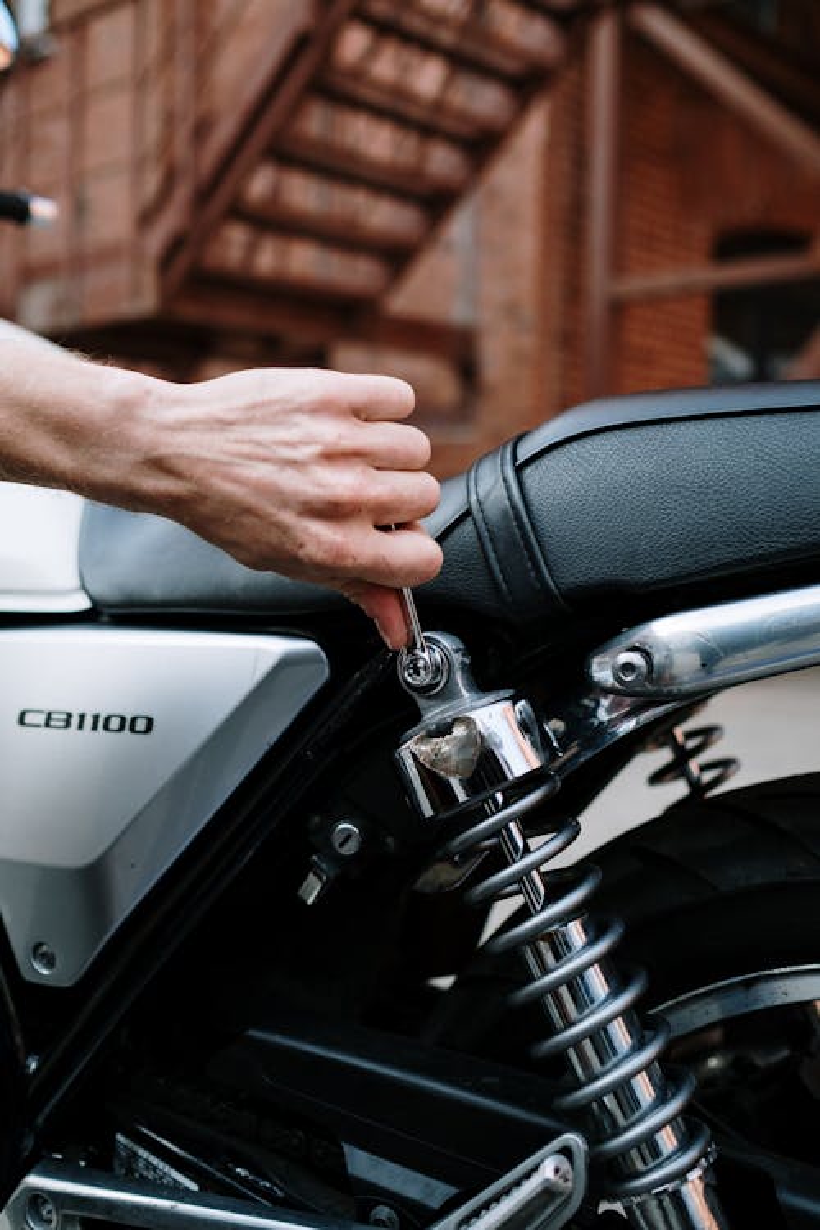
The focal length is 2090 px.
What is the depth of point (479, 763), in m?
1.010
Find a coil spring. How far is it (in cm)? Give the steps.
Position in the image: (586, 1004)
Edge pixels: (497, 794), (668, 1184)
Size in the image = sqrt((668 - 497)^2 + (1184 - 794)^2) = 426 px
Physical size: about 20.5 cm
Distance = focal length * physical size / size in the image = 2090 * 20.5 / 426 = 100.6 cm
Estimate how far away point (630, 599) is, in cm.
103.4
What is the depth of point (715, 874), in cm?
108.1
